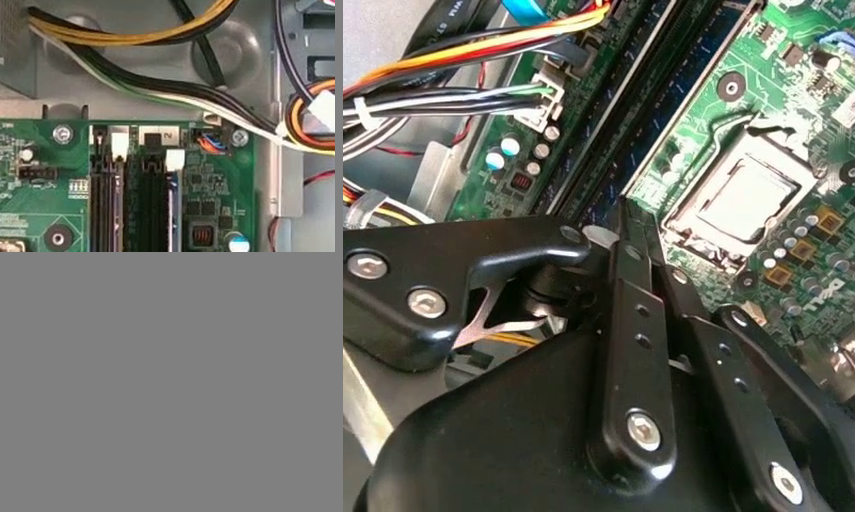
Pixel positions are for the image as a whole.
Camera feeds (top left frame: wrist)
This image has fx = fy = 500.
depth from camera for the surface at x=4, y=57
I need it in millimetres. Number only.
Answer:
151
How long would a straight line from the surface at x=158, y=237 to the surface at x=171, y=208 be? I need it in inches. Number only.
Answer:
0.6
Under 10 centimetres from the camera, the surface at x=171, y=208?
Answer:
No
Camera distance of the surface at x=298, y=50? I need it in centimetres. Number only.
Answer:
22.1
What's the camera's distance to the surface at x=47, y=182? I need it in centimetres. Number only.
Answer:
20.4
